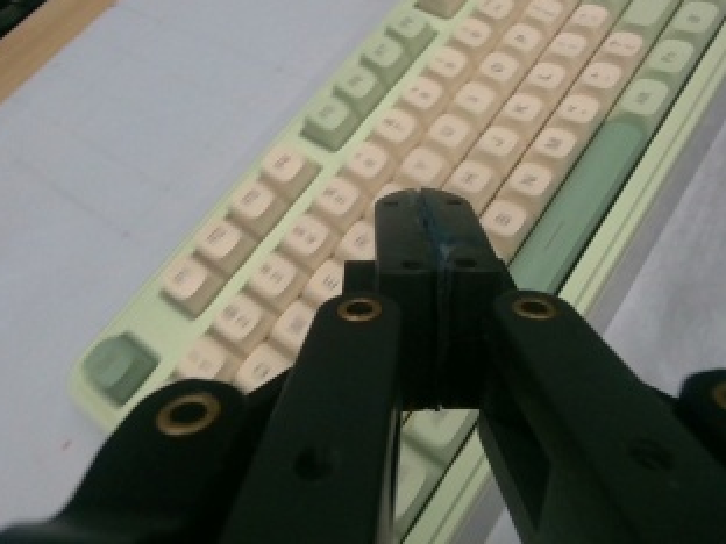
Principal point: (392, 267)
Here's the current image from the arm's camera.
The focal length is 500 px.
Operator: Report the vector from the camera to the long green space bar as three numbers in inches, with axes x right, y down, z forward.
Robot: 2.7, -0.9, 7.1
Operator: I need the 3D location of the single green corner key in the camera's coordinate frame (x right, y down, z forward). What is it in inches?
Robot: -3.7, 1.3, 6.7
